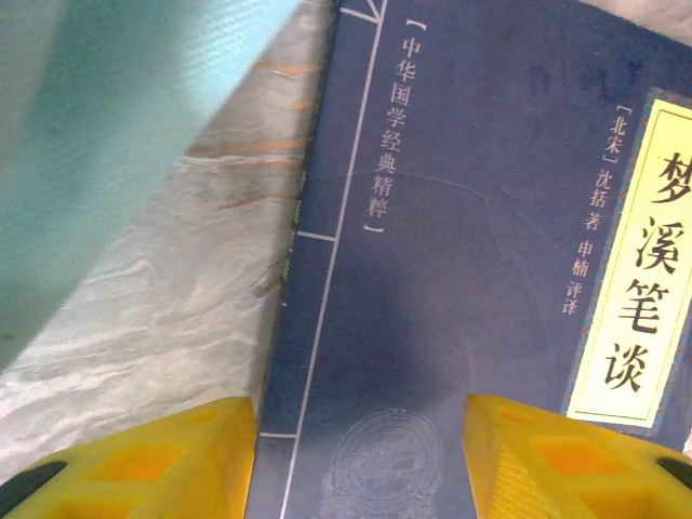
Within 2 centimetres, is the end effector aimed at the navy book? Reply YES or NO.
Answer:
NO
Moving forward 8.9 centimetres along where it's aimed, does the hand stay short of the navy book? Reply YES or NO.
Answer:
NO
